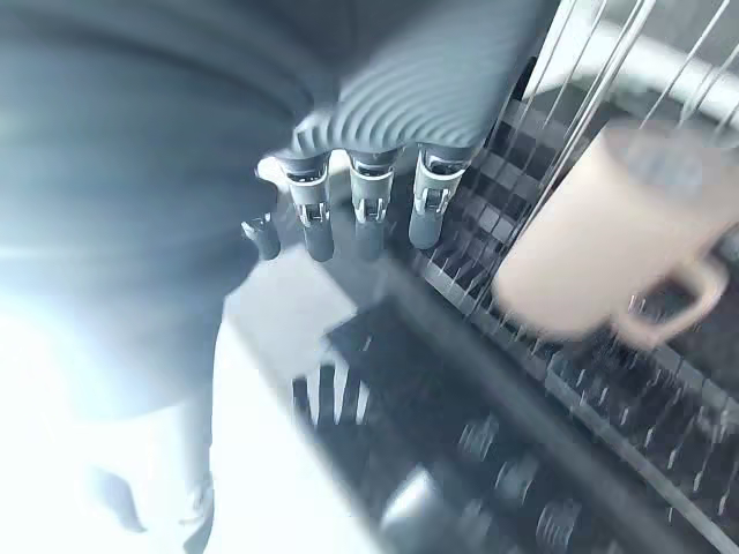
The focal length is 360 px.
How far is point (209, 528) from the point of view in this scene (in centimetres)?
10.2

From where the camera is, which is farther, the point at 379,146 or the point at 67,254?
the point at 379,146

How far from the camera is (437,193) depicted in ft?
0.464

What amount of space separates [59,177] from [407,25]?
5.6 cm

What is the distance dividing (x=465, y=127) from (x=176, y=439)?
0.323 ft

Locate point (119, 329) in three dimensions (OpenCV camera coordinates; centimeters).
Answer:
(-4.0, 0.6, 6.2)

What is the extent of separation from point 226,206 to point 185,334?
25 mm

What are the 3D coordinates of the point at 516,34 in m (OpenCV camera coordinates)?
(0.029, -0.046, 0.064)

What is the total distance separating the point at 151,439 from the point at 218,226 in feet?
0.169

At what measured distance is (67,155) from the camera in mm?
45

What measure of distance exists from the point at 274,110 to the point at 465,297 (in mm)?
252

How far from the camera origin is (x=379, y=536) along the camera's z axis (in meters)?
0.189

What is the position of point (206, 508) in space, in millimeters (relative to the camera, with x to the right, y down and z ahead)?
(-39, 56, 96)

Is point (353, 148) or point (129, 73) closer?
point (129, 73)

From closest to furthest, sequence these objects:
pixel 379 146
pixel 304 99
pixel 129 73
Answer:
1. pixel 129 73
2. pixel 304 99
3. pixel 379 146

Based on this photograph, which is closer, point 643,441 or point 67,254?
point 67,254

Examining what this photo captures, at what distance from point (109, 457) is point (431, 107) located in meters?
0.105

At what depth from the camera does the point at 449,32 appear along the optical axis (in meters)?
0.062

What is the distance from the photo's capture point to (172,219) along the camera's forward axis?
0.181 feet

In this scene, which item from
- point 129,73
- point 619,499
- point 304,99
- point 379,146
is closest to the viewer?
point 129,73

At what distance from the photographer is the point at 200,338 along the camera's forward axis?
7.1 cm

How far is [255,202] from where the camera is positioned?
70mm

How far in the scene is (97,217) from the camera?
0.163 ft
